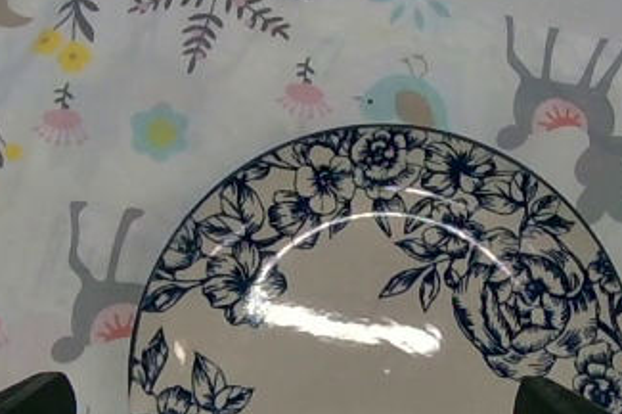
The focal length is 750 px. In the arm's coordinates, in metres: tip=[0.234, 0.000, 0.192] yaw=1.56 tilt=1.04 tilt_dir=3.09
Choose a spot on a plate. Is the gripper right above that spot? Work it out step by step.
Plate: at (349, 311)
Going straight down, the gripper lands at: (282, 409)
Offset right in the picture ≈ 0.029 m
Offset up in the picture ≈ 0.043 m
Picture right, in the arm's axes = (cos(yaw), sin(yaw)) = (cos(1.56), sin(1.56)) = (0.011, 1.000)
Picture up, in the arm's axes = (-sin(yaw), cos(yaw)) = (-1.000, 0.011)
Move = offset right × picture right + offset up × picture up = 0.029 × (0.011, 1.000) + 0.043 × (-1.000, 0.011) = (-0.043, 0.029) m
New position = tip + move = (0.234, 0.000) + (-0.043, 0.029) = (0.191, 0.029) m
Length of the move = √((-0.043)² + 0.029²) = 0.052 m
Lined up (within 0.02 m)? 0.052 ≥ 0.02, so no
